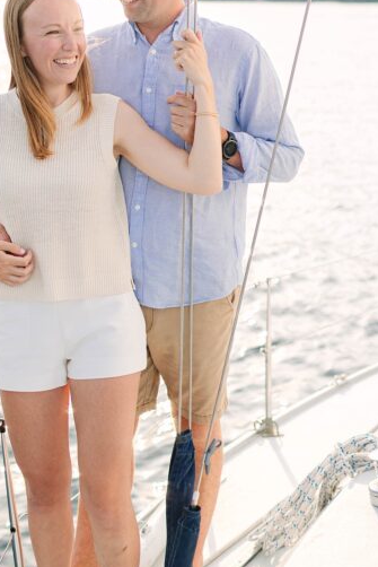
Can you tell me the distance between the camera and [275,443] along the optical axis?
3.86 metres

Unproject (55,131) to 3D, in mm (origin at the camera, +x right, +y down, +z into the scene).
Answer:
(-268, -305, 2172)

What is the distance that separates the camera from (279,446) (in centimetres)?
383

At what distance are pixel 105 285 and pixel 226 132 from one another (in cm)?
41

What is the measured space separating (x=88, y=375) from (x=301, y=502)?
921 mm

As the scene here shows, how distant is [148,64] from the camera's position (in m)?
2.31

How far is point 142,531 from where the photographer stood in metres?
2.98

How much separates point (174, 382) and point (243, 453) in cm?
141

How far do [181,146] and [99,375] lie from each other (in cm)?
52

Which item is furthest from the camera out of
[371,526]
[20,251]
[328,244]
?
[328,244]

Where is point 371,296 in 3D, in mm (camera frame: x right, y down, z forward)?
(1713, 121, 10131)

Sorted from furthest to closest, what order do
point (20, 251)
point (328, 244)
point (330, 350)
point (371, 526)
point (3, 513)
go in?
1. point (328, 244)
2. point (330, 350)
3. point (3, 513)
4. point (371, 526)
5. point (20, 251)

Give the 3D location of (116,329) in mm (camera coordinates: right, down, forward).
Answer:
(-147, 92, 2208)

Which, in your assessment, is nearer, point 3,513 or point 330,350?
point 3,513

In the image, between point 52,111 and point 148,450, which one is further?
point 148,450

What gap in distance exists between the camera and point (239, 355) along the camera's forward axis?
25.9ft

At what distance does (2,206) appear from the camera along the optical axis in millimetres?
2186

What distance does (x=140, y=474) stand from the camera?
230 inches

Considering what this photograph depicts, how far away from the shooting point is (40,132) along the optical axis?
2152 mm

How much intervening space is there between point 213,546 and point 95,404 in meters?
0.95

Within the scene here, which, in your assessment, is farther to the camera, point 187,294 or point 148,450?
point 148,450

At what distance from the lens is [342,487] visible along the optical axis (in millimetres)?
2835

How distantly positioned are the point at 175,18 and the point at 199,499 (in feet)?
3.53
